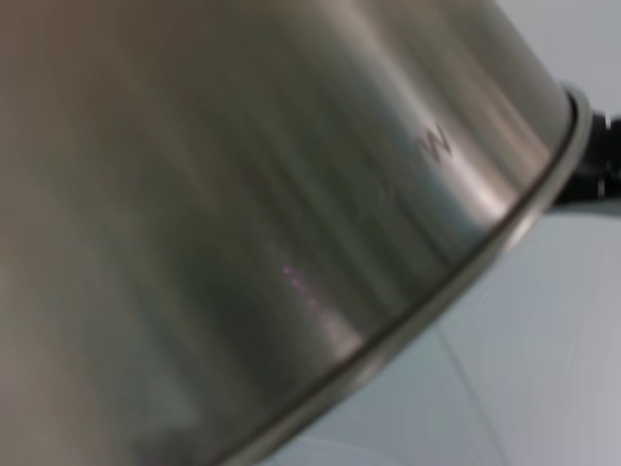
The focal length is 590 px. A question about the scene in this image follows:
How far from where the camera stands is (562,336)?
20.29 inches
